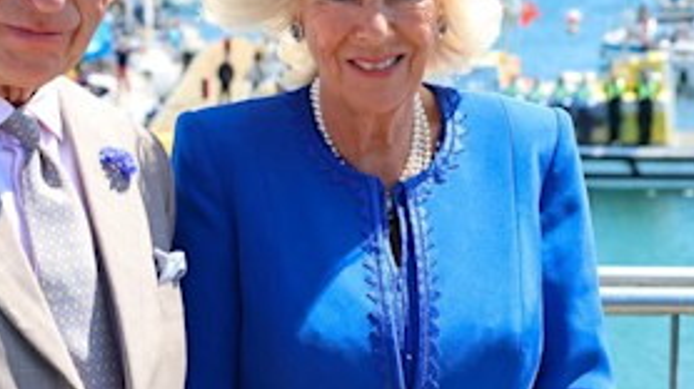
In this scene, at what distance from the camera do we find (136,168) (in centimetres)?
242

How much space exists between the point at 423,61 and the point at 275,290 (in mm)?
373

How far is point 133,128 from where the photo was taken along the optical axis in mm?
2506

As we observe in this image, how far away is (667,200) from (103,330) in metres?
29.8

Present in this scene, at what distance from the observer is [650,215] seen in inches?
1197

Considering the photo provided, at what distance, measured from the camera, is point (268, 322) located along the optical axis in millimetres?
2585

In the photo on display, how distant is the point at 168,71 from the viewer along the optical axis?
3831cm

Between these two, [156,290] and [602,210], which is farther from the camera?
[602,210]

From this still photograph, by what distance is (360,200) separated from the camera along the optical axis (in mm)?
2655

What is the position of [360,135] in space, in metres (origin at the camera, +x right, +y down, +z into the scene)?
(0.02, -0.08, 2.70)

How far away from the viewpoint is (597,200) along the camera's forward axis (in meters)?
31.8

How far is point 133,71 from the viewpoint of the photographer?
37.2 meters

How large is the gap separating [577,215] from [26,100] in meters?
0.88

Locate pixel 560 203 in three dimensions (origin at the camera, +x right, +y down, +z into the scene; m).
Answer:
(0.31, 0.01, 2.75)

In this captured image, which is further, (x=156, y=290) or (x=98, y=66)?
(x=98, y=66)

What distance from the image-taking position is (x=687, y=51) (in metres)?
44.7

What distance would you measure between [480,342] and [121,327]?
1.86 ft

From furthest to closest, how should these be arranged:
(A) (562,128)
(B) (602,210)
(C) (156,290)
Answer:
(B) (602,210), (A) (562,128), (C) (156,290)

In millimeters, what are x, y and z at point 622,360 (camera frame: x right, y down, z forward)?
(2761, 1662, 18942)

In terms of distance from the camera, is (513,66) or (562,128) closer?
(562,128)

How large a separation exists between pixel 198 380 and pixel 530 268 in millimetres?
499

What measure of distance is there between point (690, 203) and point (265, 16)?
29.3 meters

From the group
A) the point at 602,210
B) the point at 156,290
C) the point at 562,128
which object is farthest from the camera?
the point at 602,210
